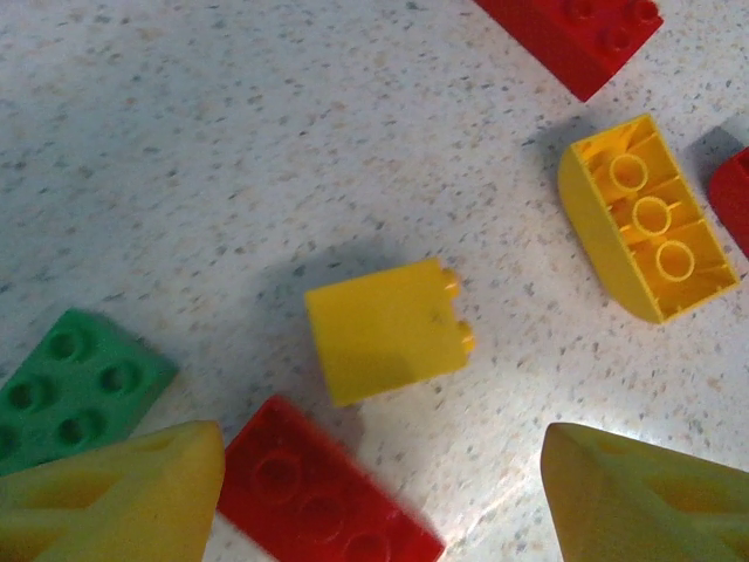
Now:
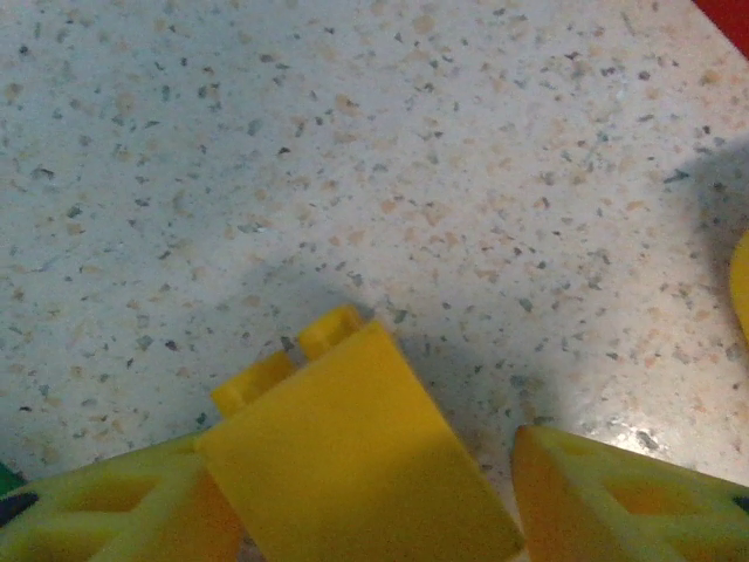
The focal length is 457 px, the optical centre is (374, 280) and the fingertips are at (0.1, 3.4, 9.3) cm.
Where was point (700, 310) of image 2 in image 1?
[549, 215]
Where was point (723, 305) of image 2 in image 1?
[561, 211]
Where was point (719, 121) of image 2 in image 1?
[546, 112]
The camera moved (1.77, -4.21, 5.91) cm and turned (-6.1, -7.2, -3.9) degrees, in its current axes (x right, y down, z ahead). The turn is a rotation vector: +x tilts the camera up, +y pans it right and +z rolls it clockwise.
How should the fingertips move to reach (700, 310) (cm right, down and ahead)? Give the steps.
In image 1: (549, 215)
Lens distortion: small
With the camera's turn undone = (549, 215) rotated by (6.1, 7.2, 3.9) degrees = (629, 174)
Disparity in y = 174 − 310 = -136 px
Pixels from centre = 174 − 280 = -106 px
Depth = (focal length × move down − pixels from centre × move ahead) / disparity = (457 × (-4.21) − (-106) × 5.91) / (-136) = (-1923.97 − (-626.46)) / (-136) = -1297.51 / (-136) = 9.5 cm
Right of the camera = (x − centre x) × depth / focal length = (700 − 374) × 9.5 / 457 = 6.8 cm
Down from the camera = (y − centre y) × depth / focal length = (310 − 280) × 9.5 / 457 = 0.6 cm
From the fingertips = (right, down, depth) − fingertips = (6.8, 0.6, 9.5) − (0.1, 3.4, 9.3) = (6.7, -2.8, 0.2) cm
Would the fingertips close on that exact spot? no
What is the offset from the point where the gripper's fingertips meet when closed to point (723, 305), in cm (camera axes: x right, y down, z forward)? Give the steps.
In image 1: (561, 211)
Lens distortion: small
With the camera's turn undone = (561, 211) rotated by (6.1, 7.2, 3.9) degrees = (644, 170)
Disparity in y = 170 − 305 = -135 px
Pixels from centre = 170 − 280 = -110 px
Depth = (focal length × move down − pixels from centre × move ahead) / disparity = (457 × (-4.21) − (-110) × 5.91) / (-135) = (-1923.97 − (-650.1)) / (-135) = -1273.87 / (-135) = 9.4 cm
Right of the camera = (x − centre x) × depth / focal length = (723 − 374) × 9.4 / 457 = 7.2 cm
Down from the camera = (y − centre y) × depth / focal length = (305 − 280) × 9.4 / 457 = 0.5 cm
From the fingertips = (right, down, depth) − fingertips = (7.2, 0.5, 9.4) − (0.1, 3.4, 9.3) = (7.1, -2.9, 0.1) cm
Would the fingertips close on that exact spot? no
